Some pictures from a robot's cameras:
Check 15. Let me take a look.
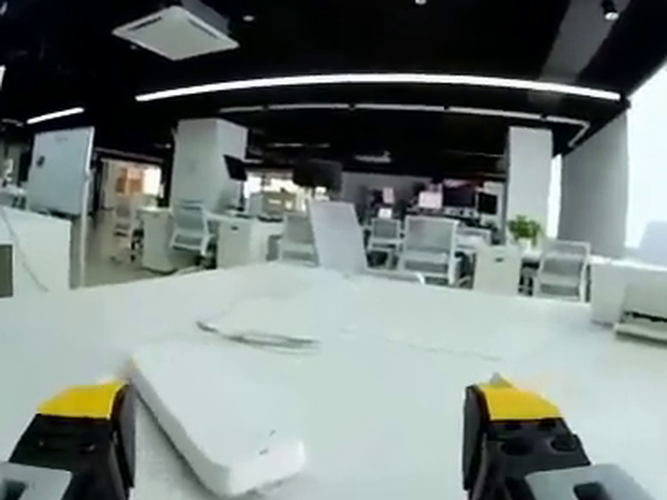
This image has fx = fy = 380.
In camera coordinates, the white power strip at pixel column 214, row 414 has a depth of 25 cm.
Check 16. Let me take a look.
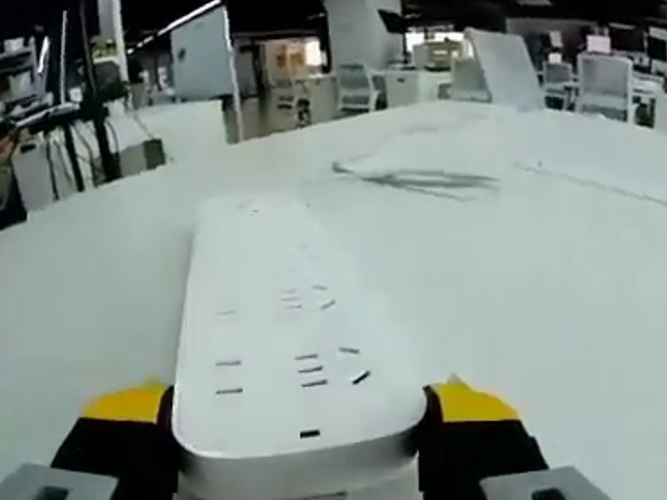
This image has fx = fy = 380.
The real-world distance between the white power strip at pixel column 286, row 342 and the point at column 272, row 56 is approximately 540 cm.
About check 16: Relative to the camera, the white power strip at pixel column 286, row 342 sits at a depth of 12 cm.
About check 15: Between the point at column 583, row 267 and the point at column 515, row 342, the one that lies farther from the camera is the point at column 583, row 267.
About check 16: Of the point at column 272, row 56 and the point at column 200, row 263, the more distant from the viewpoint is the point at column 272, row 56.
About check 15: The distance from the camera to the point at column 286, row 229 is 387 cm.
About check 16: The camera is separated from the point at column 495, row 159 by 45 cm.
